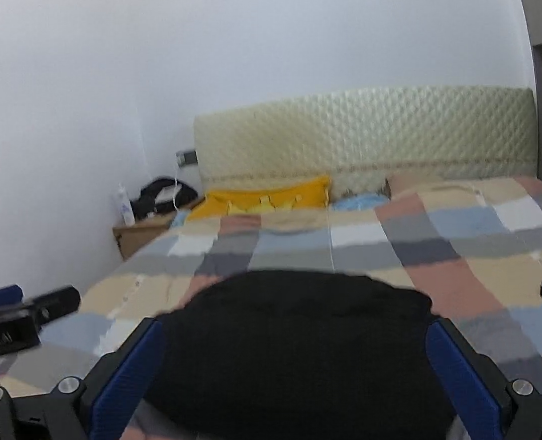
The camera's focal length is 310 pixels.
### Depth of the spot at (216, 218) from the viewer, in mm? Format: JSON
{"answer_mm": 1296}

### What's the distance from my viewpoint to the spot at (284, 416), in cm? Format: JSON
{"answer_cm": 31.6}

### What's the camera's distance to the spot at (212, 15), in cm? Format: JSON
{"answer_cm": 142.0}

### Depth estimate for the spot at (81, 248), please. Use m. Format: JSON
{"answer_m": 1.364}

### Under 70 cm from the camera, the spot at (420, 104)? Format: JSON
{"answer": false}

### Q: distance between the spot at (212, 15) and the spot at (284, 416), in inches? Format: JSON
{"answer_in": 70.6}

